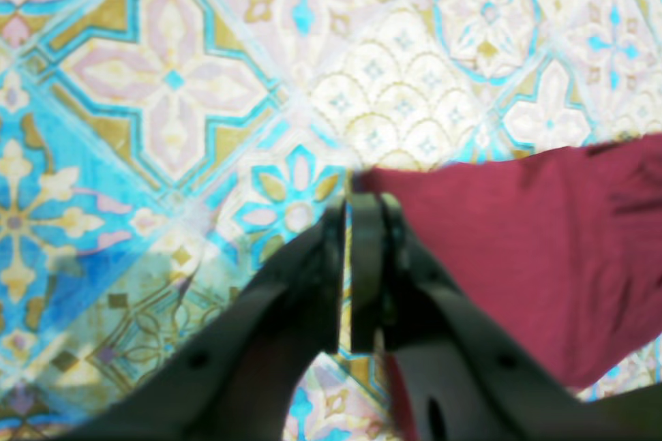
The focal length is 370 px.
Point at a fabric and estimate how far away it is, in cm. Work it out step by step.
Position in the image: (616, 227)
Endpoints: (572, 148), (599, 378)
Apparent span = √((599 - 572)² + (378 - 148)²) = 232 px
Physical span ≈ 17.4 cm
Depth = focal length · physical span / apparent span = 370 · 17.4 / 232 = 27.7 cm
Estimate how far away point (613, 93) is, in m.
0.291
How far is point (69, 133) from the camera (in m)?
0.160
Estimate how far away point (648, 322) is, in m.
0.310
